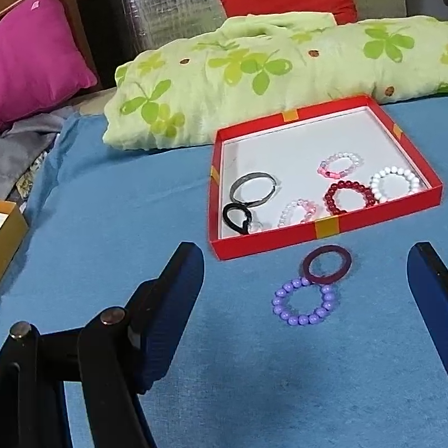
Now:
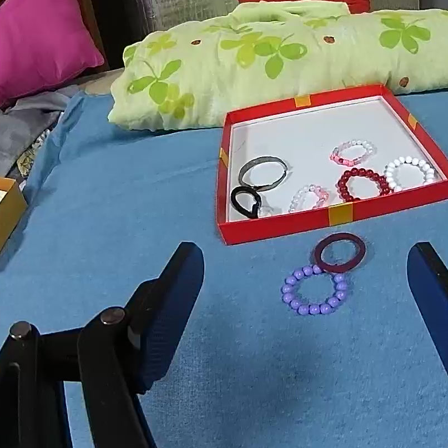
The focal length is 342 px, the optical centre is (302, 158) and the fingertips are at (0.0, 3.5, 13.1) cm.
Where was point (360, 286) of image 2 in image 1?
[347, 296]
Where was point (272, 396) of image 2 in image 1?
[267, 403]
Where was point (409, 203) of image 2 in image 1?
[394, 213]
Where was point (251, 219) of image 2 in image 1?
[242, 235]
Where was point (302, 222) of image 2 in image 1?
[291, 236]
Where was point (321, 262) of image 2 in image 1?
[309, 275]
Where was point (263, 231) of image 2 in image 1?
[253, 246]
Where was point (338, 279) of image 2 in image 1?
[325, 290]
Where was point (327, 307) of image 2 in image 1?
[315, 317]
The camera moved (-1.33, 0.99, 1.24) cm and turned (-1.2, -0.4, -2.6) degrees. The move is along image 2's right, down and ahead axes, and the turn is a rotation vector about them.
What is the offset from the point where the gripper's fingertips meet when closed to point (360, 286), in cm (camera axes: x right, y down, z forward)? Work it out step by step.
Match in image 1: (347, 296)
Lens distortion: large, but it mostly cancels out here
Corrected for the turn = (347, 296) rotated by (1.2, 0.4, 2.6) degrees = (343, 290)
Shift in x = 343 - 360 = -17 px
Pixels from centre = 343 - 302 = 41 px
Depth = (focal length * move right - pixels from centre * move ahead) / shift = (342 * (-1.33) - 41 * 1.24) / (-17) = (-454.86 - 50.84) / (-17) = -505.7 / (-17) = 29.7 cm
Right of the camera ~ 5.3 cm
Down from the camera ~ 11.8 cm
From the fingertips = (right, down, depth) - fingertips = (5.3, 11.8, 29.7) - (0.0, 3.5, 13.1) = (5.3, 8.3, 16.6) cm
If I closed now, would that point be between the fingertips? no
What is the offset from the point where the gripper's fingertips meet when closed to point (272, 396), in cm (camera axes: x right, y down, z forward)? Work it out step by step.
Match in image 1: (267, 403)
Lens distortion: too large to triangulate
Depth by eye ~ 21.8 cm
Right of the camera ~ -2.4 cm
Down from the camera ~ 18.4 cm
From the fingertips = (right, down, depth) - fingertips = (-2.4, 18.4, 21.8) - (0.0, 3.5, 13.1) = (-2.4, 14.9, 8.7) cm
If I closed now, would that point be between the fingertips? no
